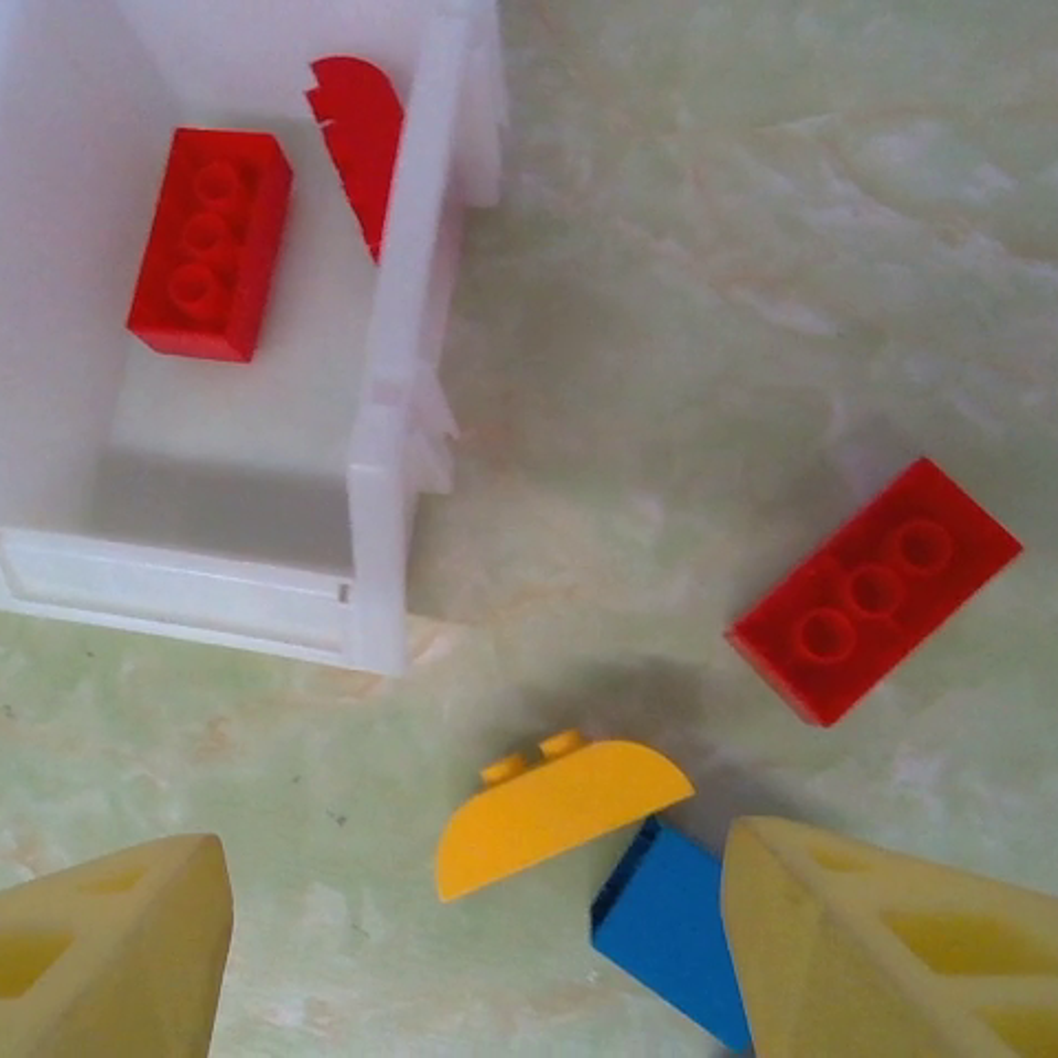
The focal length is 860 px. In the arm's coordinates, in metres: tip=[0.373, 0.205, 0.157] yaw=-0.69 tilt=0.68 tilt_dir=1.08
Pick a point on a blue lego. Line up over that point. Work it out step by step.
Blue lego: at (673, 926)
Where the gripper would land: (547, 792)
Offset right in the image ≈ 0.026 m
Offset up in the image ≈ -0.030 m
Image right, in the arm's axes = (cos(yaw), sin(yaw)) = (cos(-0.69), sin(-0.69)) = (0.771, -0.637)
Image up, in the arm's axes = (-sin(yaw), cos(yaw)) = (0.637, 0.771)
Move = offset right × image right + offset up × image up = 0.026 × (0.771, -0.637) + (-0.030) × (0.637, 0.771) = (0.001, -0.040) m
New position = tip + move = (0.373, 0.205) + (0.001, -0.040) = (0.374, 0.165) m
Length of the move = √(0.001² + (-0.040)²) = 0.040 m
Lined up before the move (within 0.02 m)? 0.040 ≥ 0.02, so no
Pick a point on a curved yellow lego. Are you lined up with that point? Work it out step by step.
Curved yellow lego: at (558, 812)
Where the gripper would land: (547, 792)
Offset right in the image ≈ 0.002 m
Offset up in the image ≈ -0.004 m
Image right, in the arm's axes = (cos(yaw), sin(yaw)) = (cos(-0.69), sin(-0.69)) = (0.771, -0.637)
Image up, in the arm's axes = (-sin(yaw), cos(yaw)) = (0.637, 0.771)
Move = offset right × image right + offset up × image up = 0.002 × (0.771, -0.637) + (-0.004) × (0.637, 0.771) = (-0.001, -0.004) m
New position = tip + move = (0.373, 0.205) + (-0.001, -0.004) = (0.372, 0.201) m
Length of the move = √((-0.001)² + (-0.004)²) = 0.004 m
Lined up (within 0.02 m)? 0.004 < 0.02, so yes
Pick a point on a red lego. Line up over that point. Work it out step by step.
Red lego: at (876, 589)
Where the gripper would land: (547, 792)
Offset right in the image ≈ 0.081 m
Offset up in the image ≈ 0.045 m
Image right, in the arm's axes = (cos(yaw), sin(yaw)) = (cos(-0.69), sin(-0.69)) = (0.771, -0.637)
Image up, in the arm's axes = (-sin(yaw), cos(yaw)) = (0.637, 0.771)
Move = offset right × image right + offset up × image up = 0.081 × (0.771, -0.637) + 0.045 × (0.637, 0.771) = (0.091, -0.017) m
New position = tip + move = (0.373, 0.205) + (0.091, -0.017) = (0.464, 0.188) m
Length of the move = √(0.091² + (-0.017)²) = 0.093 m
Lined up before the move (within 0.02 m)? 0.093 ≥ 0.02, so no
